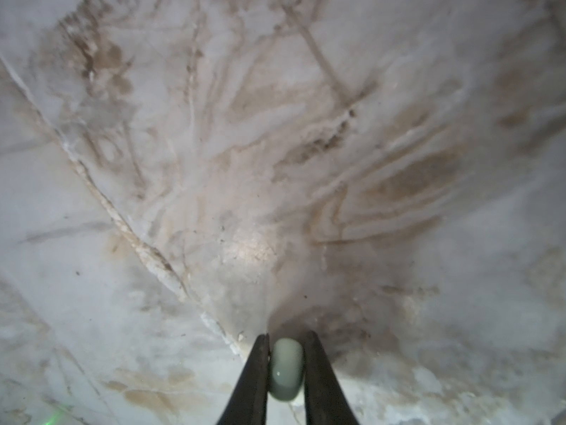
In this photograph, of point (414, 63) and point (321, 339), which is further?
point (321, 339)

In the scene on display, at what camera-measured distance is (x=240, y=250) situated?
9.3 cm

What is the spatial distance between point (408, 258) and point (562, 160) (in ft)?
0.16

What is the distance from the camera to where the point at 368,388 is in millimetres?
96

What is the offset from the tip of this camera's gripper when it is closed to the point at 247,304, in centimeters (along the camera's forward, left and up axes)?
(0.3, 1.6, 1.4)

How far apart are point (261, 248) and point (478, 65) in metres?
0.08

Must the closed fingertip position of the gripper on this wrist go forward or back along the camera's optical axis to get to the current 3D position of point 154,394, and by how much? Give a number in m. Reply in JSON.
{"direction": "forward", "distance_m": 0.030}

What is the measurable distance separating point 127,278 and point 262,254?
0.07 m

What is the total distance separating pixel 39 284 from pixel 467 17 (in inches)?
7.82

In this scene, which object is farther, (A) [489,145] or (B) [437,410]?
(B) [437,410]

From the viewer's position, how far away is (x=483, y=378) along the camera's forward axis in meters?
0.08

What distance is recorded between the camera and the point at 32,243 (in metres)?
0.12

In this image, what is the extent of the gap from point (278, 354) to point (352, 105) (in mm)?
85

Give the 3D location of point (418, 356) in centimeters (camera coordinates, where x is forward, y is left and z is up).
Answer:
(8.8, -5.1, -5.0)

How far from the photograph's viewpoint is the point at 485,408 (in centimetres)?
8.7

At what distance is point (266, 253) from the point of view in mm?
90

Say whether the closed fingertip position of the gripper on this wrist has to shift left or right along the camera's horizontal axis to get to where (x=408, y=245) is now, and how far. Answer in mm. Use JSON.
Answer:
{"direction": "right", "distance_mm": 41}

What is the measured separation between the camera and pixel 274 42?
0.07 meters

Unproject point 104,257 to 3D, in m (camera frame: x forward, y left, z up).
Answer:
(0.108, 0.080, -0.019)

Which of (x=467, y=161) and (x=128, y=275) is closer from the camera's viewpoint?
(x=467, y=161)

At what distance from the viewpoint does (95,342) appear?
0.12 m

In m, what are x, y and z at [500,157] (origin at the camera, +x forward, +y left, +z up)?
(0.067, -0.063, 0.015)

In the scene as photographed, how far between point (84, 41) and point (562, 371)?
19.6 centimetres

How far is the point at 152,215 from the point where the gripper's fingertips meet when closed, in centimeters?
7.2

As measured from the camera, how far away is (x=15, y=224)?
0.12 meters
